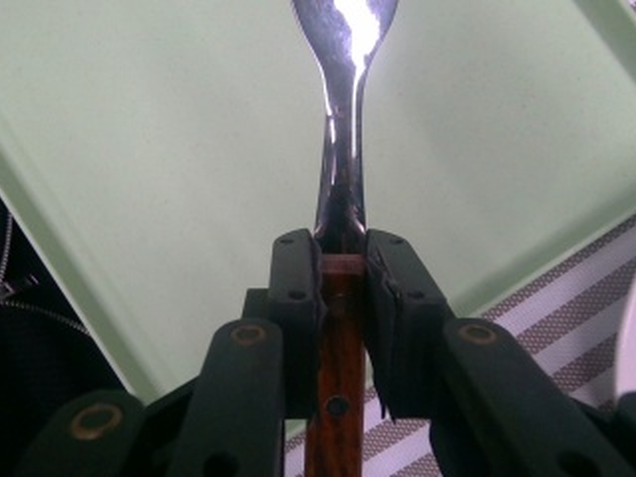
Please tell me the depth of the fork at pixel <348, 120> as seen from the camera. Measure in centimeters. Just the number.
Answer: 9.4
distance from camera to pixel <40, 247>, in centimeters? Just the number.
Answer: 19.3
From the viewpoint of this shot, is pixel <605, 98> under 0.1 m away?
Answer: nope
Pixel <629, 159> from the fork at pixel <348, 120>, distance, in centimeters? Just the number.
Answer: 16.2
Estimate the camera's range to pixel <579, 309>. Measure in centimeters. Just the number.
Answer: 19.7
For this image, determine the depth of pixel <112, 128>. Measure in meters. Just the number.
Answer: 0.203
